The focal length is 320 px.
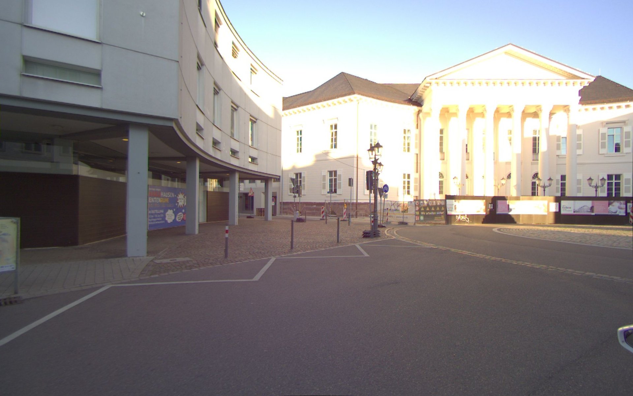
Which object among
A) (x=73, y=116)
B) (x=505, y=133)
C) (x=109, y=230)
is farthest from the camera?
(x=505, y=133)

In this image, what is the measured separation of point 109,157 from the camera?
1554 cm

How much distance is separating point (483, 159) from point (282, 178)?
2408cm

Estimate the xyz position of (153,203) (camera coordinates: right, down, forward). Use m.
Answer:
(-8.58, 0.13, 16.85)

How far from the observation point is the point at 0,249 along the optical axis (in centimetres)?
536

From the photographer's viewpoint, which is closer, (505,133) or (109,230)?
(109,230)

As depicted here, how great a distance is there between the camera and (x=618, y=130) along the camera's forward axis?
37811 millimetres

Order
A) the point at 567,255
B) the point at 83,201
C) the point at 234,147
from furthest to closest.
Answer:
the point at 234,147 → the point at 83,201 → the point at 567,255

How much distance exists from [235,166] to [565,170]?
35882mm

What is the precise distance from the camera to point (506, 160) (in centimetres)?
3937

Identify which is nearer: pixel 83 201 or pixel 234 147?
pixel 83 201

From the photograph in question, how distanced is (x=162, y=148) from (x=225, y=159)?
18.5 feet

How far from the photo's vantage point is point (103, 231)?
1223cm

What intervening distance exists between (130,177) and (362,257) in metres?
6.64

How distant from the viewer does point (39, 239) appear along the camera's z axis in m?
9.81

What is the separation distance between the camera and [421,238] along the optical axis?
13355 millimetres

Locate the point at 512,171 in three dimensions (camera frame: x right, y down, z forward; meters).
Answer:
(21.44, -3.11, 35.95)

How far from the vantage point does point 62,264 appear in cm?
754

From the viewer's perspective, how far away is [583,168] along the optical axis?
3908 cm

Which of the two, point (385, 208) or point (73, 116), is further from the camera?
point (385, 208)

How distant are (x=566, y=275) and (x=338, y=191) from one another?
100ft

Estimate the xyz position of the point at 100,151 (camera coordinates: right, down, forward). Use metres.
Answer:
(-9.33, -1.98, 13.84)

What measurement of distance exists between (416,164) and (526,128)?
1370 centimetres
